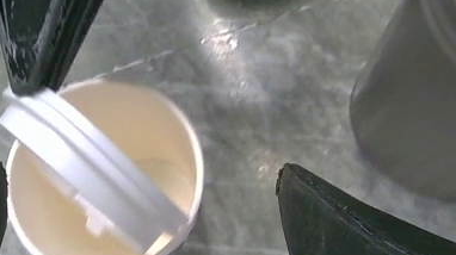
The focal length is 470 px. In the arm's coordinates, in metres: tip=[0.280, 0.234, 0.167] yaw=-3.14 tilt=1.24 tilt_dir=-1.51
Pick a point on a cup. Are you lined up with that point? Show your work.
Cup: at (50, 218)
Going straight down, the gripper lands at: (147, 181)
Offset right in the image ≈ -0.058 m
Offset up in the image ≈ -0.003 m
Image right, in the arm's axes = (cos(yaw), sin(yaw)) = (cos(-3.14), sin(-3.14)) = (-1.000, -0.002)
Image up, in the arm's axes = (-sin(yaw), cos(yaw)) = (0.002, -1.000)
Move = offset right × image right + offset up × image up = -0.058 × (-1.000, -0.002) + (-0.003) × (0.002, -1.000) = (0.058, 0.003) m
Target = tip + move = (0.280, 0.234) + (0.058, 0.003) = (0.338, 0.237) m
Distance to move = √(0.058² + 0.003²) = 0.058 m
Lined up (within 0.02 m)? 0.058 ≥ 0.02, so no
